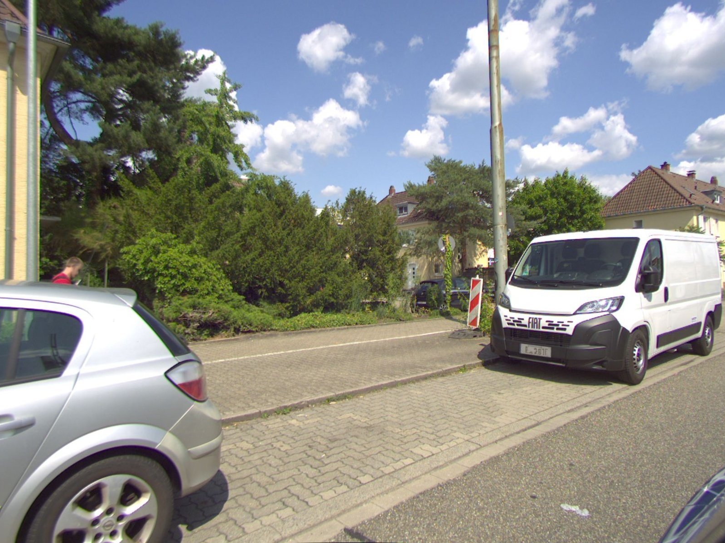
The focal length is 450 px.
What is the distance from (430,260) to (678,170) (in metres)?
24.2

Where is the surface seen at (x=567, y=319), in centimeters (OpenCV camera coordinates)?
(273, 61, 608)

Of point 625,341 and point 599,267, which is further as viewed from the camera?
point 599,267

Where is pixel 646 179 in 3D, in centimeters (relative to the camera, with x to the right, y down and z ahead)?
(2374, -737, 3802)

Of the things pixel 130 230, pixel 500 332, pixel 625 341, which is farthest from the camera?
pixel 130 230

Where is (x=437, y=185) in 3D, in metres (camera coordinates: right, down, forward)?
(5.78, -6.41, 34.76)

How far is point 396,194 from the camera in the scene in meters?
46.5

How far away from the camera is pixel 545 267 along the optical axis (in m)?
8.31

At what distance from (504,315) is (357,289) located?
7697mm

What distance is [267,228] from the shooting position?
493 inches

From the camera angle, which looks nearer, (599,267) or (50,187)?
(599,267)

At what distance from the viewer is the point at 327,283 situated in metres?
13.3

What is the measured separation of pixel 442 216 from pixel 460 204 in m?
3.01

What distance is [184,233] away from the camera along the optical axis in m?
10.6

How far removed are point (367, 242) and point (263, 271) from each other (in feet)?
13.1

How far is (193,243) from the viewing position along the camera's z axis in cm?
1161

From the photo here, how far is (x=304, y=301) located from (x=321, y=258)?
1.40m

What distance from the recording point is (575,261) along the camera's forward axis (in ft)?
26.6

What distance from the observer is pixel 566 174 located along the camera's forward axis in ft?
131

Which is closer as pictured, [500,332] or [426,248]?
[500,332]

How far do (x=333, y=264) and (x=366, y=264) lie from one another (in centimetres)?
125

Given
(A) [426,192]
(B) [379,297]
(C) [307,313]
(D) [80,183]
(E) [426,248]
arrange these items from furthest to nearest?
(A) [426,192]
(E) [426,248]
(D) [80,183]
(B) [379,297]
(C) [307,313]

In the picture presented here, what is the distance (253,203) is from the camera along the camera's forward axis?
1359 centimetres
